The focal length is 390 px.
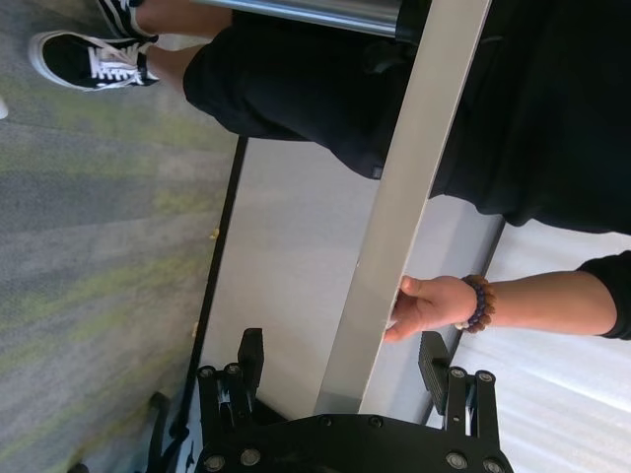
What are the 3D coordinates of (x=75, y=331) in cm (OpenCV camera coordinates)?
(-65.4, 25.3, 105.1)

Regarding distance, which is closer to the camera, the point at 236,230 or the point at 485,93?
the point at 485,93

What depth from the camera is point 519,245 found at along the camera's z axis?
1219mm

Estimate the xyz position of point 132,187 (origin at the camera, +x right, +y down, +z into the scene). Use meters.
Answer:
(-0.509, -0.142, 1.078)

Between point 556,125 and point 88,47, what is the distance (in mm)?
820

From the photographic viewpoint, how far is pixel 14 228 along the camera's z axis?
810 mm

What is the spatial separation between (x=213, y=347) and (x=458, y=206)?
115.9cm

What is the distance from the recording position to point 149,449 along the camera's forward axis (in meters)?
1.522

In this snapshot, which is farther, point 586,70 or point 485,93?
point 485,93

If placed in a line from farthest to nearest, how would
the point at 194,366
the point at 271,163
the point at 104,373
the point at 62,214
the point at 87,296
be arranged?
1. the point at 194,366
2. the point at 271,163
3. the point at 104,373
4. the point at 87,296
5. the point at 62,214

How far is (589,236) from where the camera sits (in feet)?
3.756

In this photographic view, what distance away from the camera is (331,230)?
1.424 m

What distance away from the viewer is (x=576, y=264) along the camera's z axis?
1.165m

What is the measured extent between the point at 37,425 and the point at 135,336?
1.135 ft

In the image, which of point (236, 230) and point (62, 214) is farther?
point (236, 230)

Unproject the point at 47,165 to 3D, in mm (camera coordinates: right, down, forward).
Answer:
(-579, -160, 833)

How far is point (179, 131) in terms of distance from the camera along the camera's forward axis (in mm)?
1182

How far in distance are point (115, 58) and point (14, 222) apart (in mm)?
401

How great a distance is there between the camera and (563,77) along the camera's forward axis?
1.611 feet

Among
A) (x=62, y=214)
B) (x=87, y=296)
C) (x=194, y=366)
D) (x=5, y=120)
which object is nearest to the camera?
(x=5, y=120)

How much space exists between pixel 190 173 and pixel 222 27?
61.0 centimetres

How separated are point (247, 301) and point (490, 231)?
0.949 meters

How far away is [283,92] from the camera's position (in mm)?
597
